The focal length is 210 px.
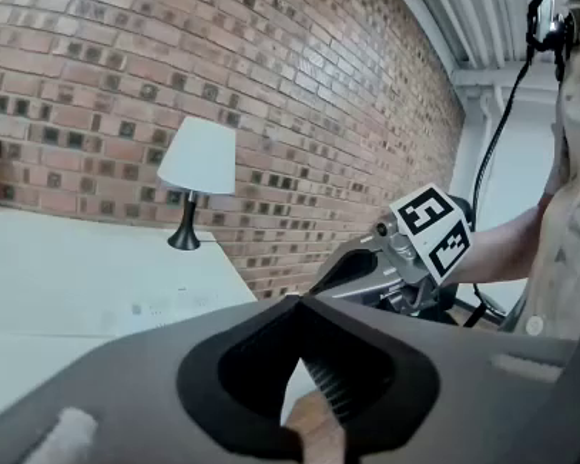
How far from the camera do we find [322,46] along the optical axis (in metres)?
0.679

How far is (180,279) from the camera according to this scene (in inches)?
17.89

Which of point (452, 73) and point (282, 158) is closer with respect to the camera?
point (282, 158)

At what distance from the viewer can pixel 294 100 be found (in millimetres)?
722

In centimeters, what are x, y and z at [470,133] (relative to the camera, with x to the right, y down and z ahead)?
(228.5, -115.1, 200.7)

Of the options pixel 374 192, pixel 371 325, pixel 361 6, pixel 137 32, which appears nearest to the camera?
pixel 371 325

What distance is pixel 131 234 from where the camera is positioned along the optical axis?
0.546 m

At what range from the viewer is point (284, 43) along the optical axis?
1.956ft

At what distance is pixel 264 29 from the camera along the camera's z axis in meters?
0.536

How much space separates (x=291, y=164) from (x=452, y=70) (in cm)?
215.8

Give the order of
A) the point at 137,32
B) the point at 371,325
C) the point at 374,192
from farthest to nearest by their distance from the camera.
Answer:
1. the point at 374,192
2. the point at 137,32
3. the point at 371,325

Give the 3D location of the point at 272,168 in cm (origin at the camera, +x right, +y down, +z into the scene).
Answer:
(-6.6, -24.2, 79.3)

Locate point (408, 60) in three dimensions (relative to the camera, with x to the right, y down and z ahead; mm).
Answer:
(788, -1098, 1016)

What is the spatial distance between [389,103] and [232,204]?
1.076 metres

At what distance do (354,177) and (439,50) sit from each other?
5.119ft

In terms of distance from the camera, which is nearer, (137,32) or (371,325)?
(371,325)

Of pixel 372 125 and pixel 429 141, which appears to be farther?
pixel 429 141

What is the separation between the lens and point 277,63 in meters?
0.620

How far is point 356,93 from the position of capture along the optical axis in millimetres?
882

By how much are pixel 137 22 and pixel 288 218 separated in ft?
2.902

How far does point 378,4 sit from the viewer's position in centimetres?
71.8

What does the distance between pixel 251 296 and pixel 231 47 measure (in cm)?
73.6

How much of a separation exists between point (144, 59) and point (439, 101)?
2145 mm
